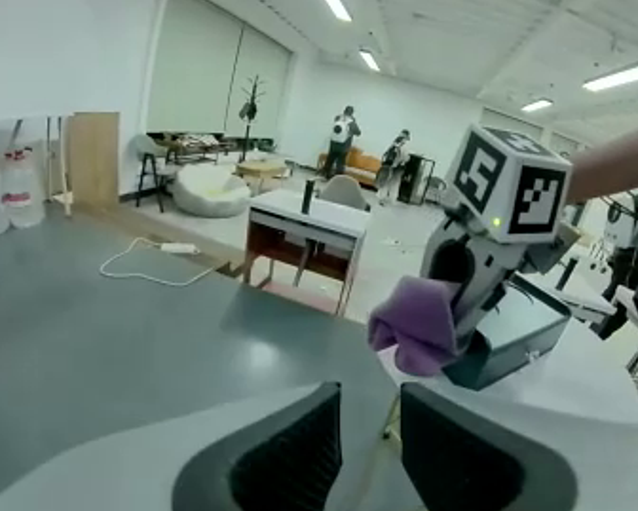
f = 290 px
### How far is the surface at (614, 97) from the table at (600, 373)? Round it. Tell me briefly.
Somewhere around 478 centimetres.

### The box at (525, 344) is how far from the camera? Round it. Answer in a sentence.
The camera is 30 centimetres from the box at (525, 344).

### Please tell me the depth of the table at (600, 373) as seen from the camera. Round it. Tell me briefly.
Estimated at 32 centimetres.

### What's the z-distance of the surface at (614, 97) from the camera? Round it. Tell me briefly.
Close to 236 centimetres.

